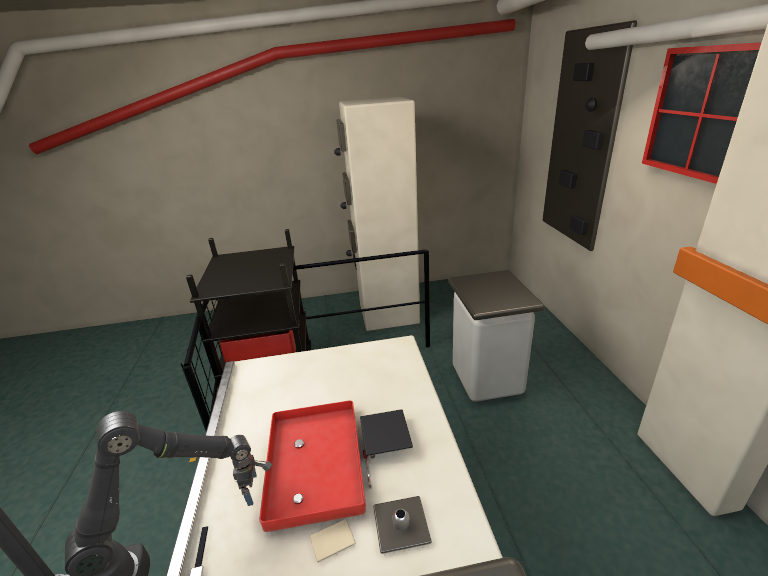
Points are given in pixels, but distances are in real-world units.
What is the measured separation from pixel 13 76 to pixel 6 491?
314.9cm

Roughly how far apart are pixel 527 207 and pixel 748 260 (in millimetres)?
2612

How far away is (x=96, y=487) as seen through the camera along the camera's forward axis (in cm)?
120.9

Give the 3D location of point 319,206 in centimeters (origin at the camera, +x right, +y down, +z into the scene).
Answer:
(-67.2, -84.9, 430.3)

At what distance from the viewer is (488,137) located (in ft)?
13.975

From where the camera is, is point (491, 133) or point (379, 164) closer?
point (379, 164)

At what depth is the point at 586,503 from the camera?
7.819 ft

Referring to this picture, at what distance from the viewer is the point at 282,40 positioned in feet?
11.760

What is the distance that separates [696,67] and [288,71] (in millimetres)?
3031

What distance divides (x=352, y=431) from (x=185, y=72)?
342.5 cm

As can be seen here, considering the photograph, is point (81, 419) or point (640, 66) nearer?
point (640, 66)

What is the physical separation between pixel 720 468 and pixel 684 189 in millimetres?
1556

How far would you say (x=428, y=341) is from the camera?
3748mm

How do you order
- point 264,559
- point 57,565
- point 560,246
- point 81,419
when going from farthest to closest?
point 560,246, point 81,419, point 57,565, point 264,559

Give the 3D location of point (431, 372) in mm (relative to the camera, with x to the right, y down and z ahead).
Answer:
(400, 711, 3477)

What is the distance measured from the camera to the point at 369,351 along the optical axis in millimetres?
2400

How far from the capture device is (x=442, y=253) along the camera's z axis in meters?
4.789

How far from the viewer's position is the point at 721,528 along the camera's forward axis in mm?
2213

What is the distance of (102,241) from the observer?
13.487 feet

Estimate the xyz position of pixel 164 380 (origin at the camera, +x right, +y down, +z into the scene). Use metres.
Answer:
(-1.917, 0.808, 3.607)

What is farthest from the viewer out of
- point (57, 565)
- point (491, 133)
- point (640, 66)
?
point (491, 133)

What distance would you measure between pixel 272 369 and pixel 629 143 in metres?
2.771

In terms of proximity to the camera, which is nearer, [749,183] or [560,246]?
[749,183]
